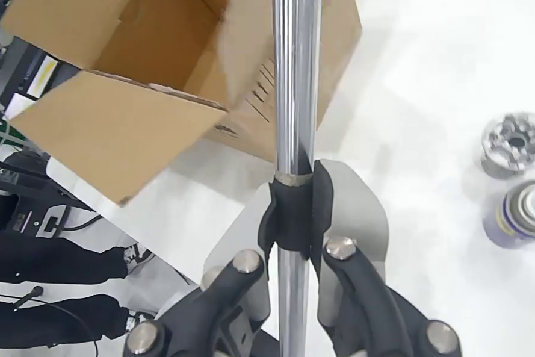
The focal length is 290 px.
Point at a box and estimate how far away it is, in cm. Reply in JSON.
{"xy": [166, 31], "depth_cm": 48.2}
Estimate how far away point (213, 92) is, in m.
0.520
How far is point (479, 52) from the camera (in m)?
0.360
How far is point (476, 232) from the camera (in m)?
0.306
